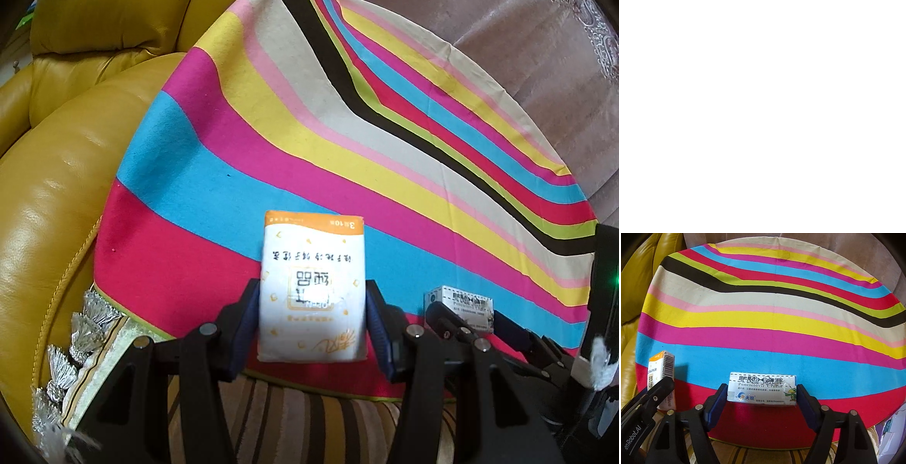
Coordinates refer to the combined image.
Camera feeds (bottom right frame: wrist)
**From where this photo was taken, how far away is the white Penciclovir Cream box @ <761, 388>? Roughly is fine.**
Approximately 11 cm

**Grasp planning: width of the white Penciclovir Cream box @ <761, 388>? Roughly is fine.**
Approximately 3 cm

